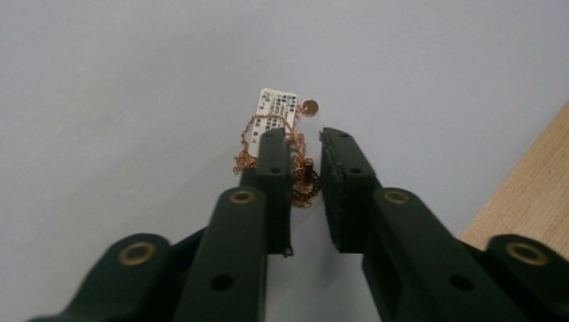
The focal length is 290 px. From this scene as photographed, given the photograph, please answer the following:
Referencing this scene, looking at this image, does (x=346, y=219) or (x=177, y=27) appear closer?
(x=346, y=219)

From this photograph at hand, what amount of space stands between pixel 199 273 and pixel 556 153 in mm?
172

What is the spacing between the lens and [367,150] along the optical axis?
117 mm

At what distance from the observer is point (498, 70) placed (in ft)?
0.431

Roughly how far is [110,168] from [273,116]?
66 millimetres

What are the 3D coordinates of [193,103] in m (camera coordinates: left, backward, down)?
(0.037, -0.119, -0.023)

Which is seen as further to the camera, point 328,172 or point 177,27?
point 177,27

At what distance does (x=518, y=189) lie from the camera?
0.439ft

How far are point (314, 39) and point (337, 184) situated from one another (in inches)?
3.07

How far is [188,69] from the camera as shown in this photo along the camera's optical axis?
0.403 ft

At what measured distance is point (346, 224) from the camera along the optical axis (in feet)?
0.266

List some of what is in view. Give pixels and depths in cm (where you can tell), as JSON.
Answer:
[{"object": "white tag", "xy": [277, 108], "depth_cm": 11.9}, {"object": "copper-coloured chain", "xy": [299, 169]}]

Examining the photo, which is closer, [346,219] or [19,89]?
[346,219]

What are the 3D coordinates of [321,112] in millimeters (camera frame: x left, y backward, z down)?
(-15, -121, -20)

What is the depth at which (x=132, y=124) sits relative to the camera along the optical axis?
0.378ft

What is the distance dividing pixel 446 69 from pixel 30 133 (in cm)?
17.5

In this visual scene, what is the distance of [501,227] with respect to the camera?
0.129m

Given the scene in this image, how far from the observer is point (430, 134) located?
12.1cm
